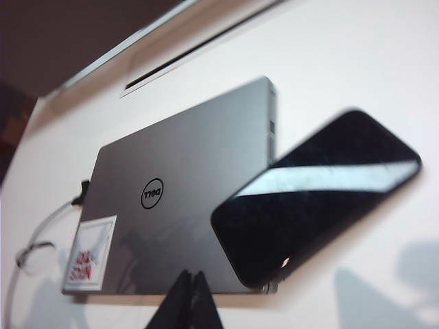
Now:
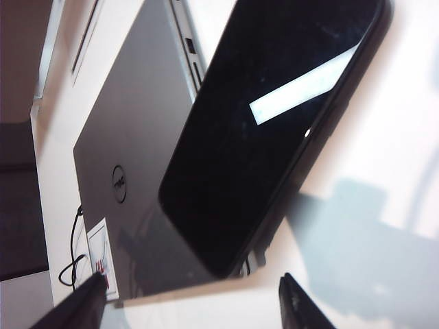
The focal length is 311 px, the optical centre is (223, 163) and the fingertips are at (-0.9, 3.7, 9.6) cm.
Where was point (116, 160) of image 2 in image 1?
[158, 174]
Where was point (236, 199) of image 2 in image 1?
[283, 236]
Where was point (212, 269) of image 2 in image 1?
[244, 279]
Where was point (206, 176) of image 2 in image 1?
[263, 215]
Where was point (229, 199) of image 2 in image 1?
[277, 235]
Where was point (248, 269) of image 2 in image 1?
[268, 289]
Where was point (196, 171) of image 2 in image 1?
[255, 208]
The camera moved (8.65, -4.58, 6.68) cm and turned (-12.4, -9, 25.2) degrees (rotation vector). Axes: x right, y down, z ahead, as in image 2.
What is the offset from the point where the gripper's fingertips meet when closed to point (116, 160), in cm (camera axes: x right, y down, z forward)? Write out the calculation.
In image 1: (158, 174)
Lens distortion: small
With the camera's turn undone = (158, 174) rotated by (12.4, 9, -25.2) degrees = (202, 125)
Disparity in x = 202 - 116 = 86 px
Pixels from centre = 202 - 223 = -21 px
Depth = (focal length × move right - pixels from centre × move ahead) / disparity = (311 × 8.65 - (-21) × 6.68) / 86 = (2690.15 - (-140.28)) / 86 = 2830.43 / 86 = 32.9 cm
Right of the camera = (x - centre x) × depth / focal length = (116 - 223) × 32.9 / 311 = -11.3 cm
Down from the camera = (y - centre y) × depth / focal length = (160 - 163) × 32.9 / 311 = -0.3 cm
Offset = (right, down, depth) - fingertips = (-11.3, -0.3, 32.9) - (-0.9, 3.7, 9.6) = (-10.4, -4.0, 23.3) cm
Between the fingers? no
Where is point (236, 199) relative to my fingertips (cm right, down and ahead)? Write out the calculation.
In image 1: (283, 236)
Lens distortion: small
With the camera's turn undone = (283, 236) rotated by (12.4, 9, -25.2) degrees = (345, 127)
Disparity in x = 345 - 236 = 109 px
Pixels from centre = 345 - 223 = 122 px
Depth = (focal length × move right - pixels from centre × move ahead) / disparity = (311 × 8.65 - 122 × 6.68) / 109 = (2690.15 - 814.96) / 109 = 1875.19 / 109 = 17.2 cm
Right of the camera = (x - centre x) × depth / focal length = (236 - 223) × 17.2 / 311 = 0.7 cm
Down from the camera = (y - centre y) × depth / focal length = (199 - 163) × 17.2 / 311 = 2.0 cm
Offset = (right, down, depth) - fingertips = (0.7, 2.0, 17.2) - (-0.9, 3.7, 9.6) = (1.6, -1.7, 7.6) cm
Between the fingers? no
